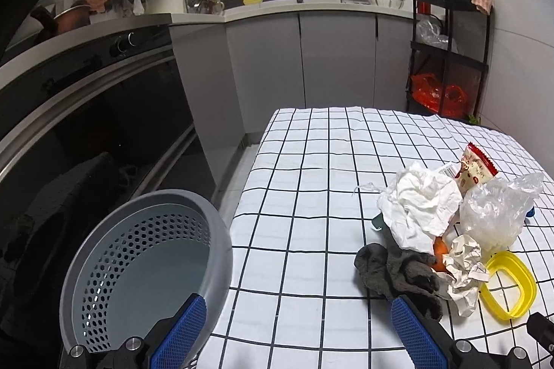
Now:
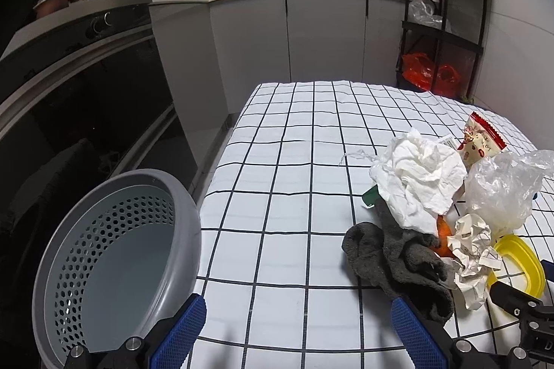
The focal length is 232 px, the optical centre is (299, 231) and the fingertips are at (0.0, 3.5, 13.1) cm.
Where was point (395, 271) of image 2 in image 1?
[395, 282]
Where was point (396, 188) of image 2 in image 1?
[399, 215]
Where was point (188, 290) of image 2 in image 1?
[222, 298]
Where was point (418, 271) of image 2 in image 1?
[414, 283]
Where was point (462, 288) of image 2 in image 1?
[454, 298]
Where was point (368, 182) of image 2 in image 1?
[377, 208]
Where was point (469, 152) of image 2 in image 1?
[465, 179]
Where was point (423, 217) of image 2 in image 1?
[421, 238]
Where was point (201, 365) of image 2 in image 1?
[230, 361]
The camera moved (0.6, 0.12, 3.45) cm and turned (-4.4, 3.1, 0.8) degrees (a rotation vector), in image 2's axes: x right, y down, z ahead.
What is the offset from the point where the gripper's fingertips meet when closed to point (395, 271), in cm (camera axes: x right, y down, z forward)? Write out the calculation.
In image 1: (395, 282)
Lens distortion: too large to triangulate
Estimated depth ≈ 11.4 cm
Right of the camera ≈ 5.1 cm
Down from the camera ≈ 2.1 cm
From the fingertips = (right, down, depth) − fingertips = (5.1, 2.1, 11.4) − (0.0, 3.5, 13.1) = (5.1, -1.4, -1.7) cm
Between the fingers? no
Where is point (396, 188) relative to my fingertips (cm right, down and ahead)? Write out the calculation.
In image 1: (399, 215)
Lens distortion: small
Without the rotation = (399, 215) rotated by (4.4, -3.1, -0.8) degrees = (385, 196)
Parallax in x = 385 − 396 = -11 px
Pixels from centre = 385 − 299 = 86 px
Depth = (focal length × move right − pixels from centre × move ahead) ÷ parallax = (232 × 0.6 − 86 × 3.45) ÷ (-11) = (139.2 − 296.7) ÷ (-11) = -157.5 ÷ (-11) = 14.3 cm
Right of the camera ≈ 6.5 cm
Down from the camera ≈ -2.9 cm
From the fingertips = (right, down, depth) − fingertips = (6.5, -2.9, 14.3) − (0.0, 3.5, 13.1) = (6.5, -6.4, 1.2) cm
Between the fingers? no
